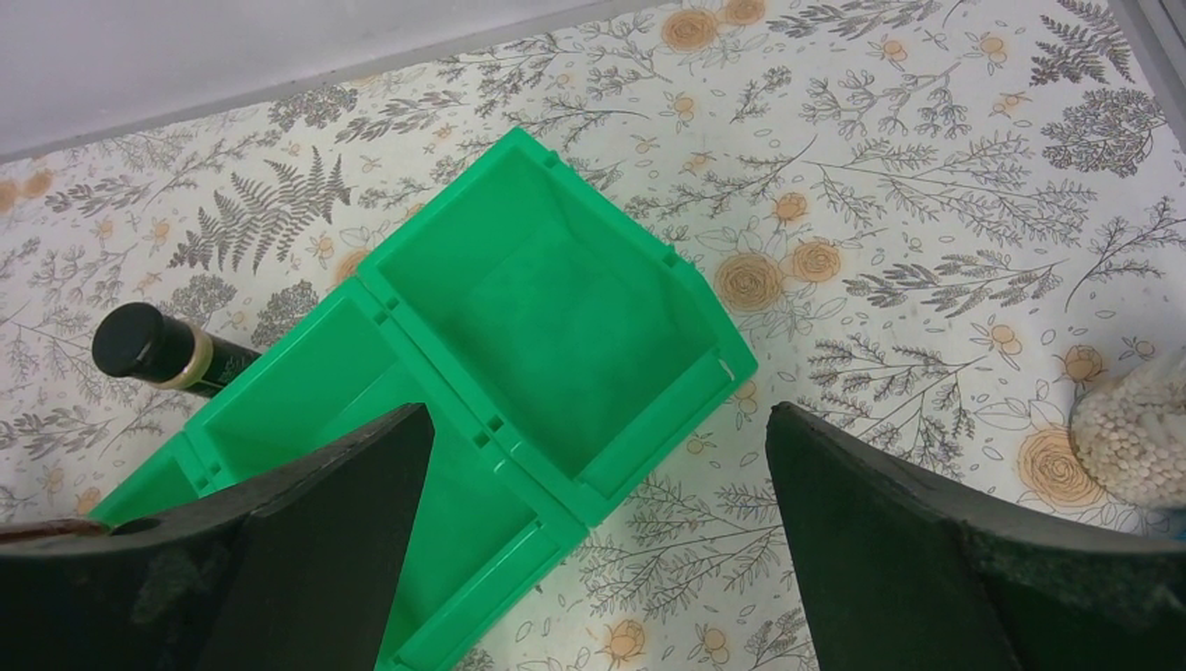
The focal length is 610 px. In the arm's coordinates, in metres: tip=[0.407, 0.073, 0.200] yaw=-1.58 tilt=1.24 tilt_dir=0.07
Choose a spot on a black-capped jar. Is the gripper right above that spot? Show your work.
Black-capped jar: at (150, 348)
Spot straight below the gripper: (677, 500)
Offset right in the image ~ -0.254 m
Offset up in the image ~ 0.069 m
Image right, in the arm's axes = (cos(yaw), sin(yaw)) = (cos(-1.58), sin(-1.58)) = (-0.009, -1.000)
Image up, in the arm's axes = (-sin(yaw), cos(yaw)) = (1.000, -0.009)
Move = offset right * image right + offset up * image up = -0.254 * (-0.009, -1.000) + 0.069 * (1.000, -0.009) = (0.071, 0.253) m
New position = tip + move = (0.407, 0.073) + (0.071, 0.253) = (0.478, 0.326) m
Length of the move = sqrt(0.071**2 + 0.253**2) = 0.263 m
Lined up (within 0.02 m)? 0.263 >= 0.02, so no
